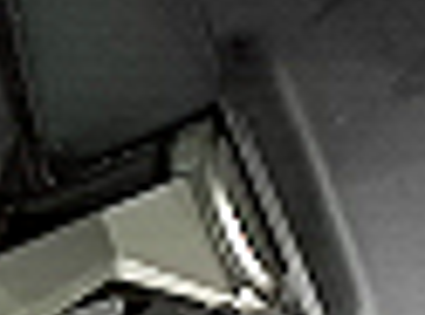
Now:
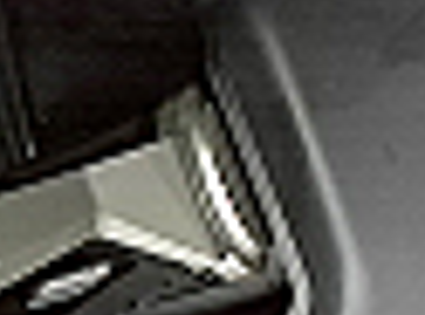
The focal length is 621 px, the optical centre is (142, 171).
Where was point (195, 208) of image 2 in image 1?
[209, 243]
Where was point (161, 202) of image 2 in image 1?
[174, 238]
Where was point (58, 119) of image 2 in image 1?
[74, 147]
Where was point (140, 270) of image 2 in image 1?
[157, 309]
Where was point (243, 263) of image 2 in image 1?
[257, 297]
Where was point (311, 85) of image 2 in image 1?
[324, 119]
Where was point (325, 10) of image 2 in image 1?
[337, 44]
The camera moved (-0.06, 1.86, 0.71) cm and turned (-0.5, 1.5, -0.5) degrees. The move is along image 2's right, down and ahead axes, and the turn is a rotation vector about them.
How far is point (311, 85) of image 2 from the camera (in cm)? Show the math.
Same point in image 1: (324, 119)
Lens distortion: small
Corrected for the turn = (324, 119) rotated by (0.5, -1.5, 0.5) degrees = (307, 115)
Shift in y = 115 − 85 = 30 px
Pixels from centre = 115 − 171 = -56 px
Depth = (focal length × move down − pixels from centre × move ahead) ÷ shift = (621 × 1.86 − (-56) × 0.71) ÷ 30 = (1155.06 − (-39.76)) ÷ 30 = 1194.82 ÷ 30 = 39.8 cm
